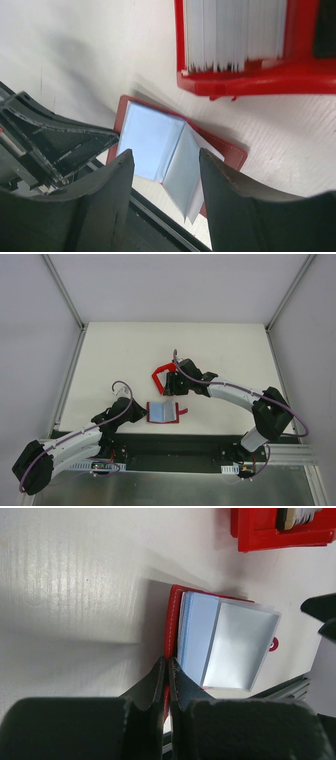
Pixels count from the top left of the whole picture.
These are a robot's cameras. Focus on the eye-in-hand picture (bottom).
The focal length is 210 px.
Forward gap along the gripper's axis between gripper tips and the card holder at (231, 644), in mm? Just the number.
34
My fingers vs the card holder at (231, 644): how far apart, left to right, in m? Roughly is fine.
0.06 right
